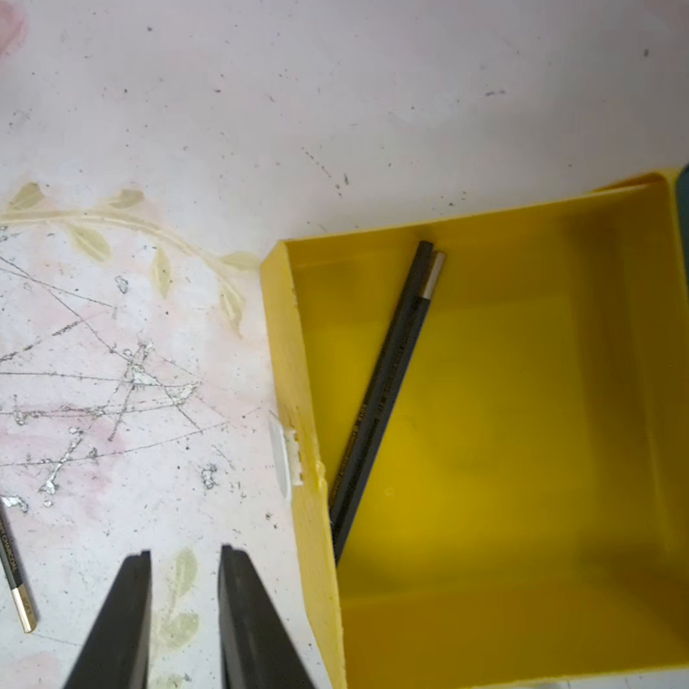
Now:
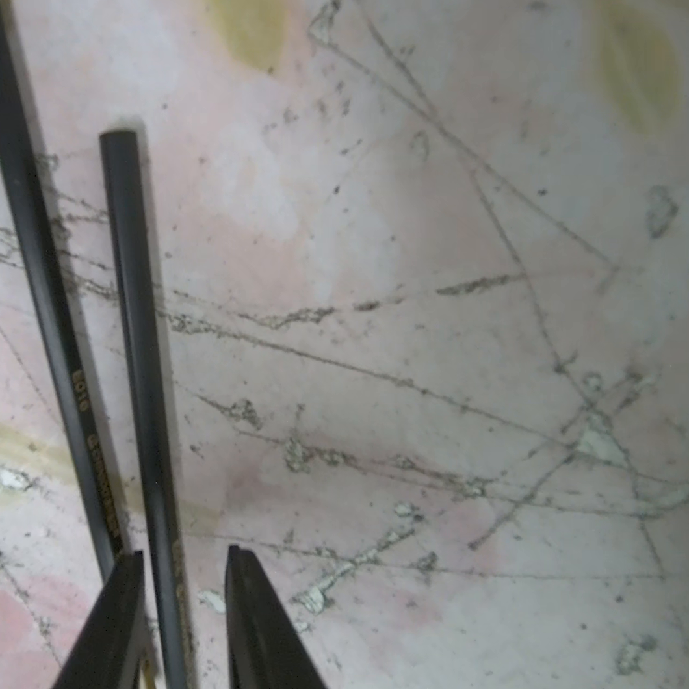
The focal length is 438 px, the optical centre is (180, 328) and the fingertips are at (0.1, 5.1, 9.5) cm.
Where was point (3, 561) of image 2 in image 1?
out of view
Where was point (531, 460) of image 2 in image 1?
[117, 392]
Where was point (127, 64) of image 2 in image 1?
out of view
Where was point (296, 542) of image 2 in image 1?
[32, 459]
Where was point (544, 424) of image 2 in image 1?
[116, 375]
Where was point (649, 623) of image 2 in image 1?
[207, 456]
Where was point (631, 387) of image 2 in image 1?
[143, 350]
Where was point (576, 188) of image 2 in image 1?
[88, 285]
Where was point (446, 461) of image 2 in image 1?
[82, 402]
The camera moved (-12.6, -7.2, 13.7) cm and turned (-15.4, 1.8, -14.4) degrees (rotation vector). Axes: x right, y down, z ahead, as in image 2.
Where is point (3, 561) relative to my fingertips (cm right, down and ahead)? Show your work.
In image 1: out of view, so can't triangulate
Depth by eye ≈ 11.3 cm
Right of the camera ≈ -4.6 cm
Down from the camera ≈ 5.6 cm
Offset = (right, down, depth) - fingertips = (-4.6, 5.6, 11.3) - (0.1, 5.1, 9.5) = (-4.7, 0.5, 1.8) cm
Between the fingers? maybe
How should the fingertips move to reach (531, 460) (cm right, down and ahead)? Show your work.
In image 1: (117, 392)
Lens distortion: small
Corrected for the turn = (117, 392) rotated by (15.4, -1.8, 14.4) degrees = (104, 255)
Shift in x = 104 - 531 = -427 px
Pixels from centre = 104 - 180 = -76 px
Depth = (focal length × move right - pixels from centre × move ahead) / shift = (438 × (-12.6) - (-76) × 13.7) / (-427) = (-5518.8 - (-1041.2)) / (-427) = -4477.6 / (-427) = 10.5 cm
Right of the camera ≈ 8.4 cm
Down from the camera ≈ 3.0 cm
Offset = (right, down, depth) - fingertips = (8.4, 3.0, 10.5) - (0.1, 5.1, 9.5) = (8.3, -2.1, 1.0) cm
Between the fingers? no
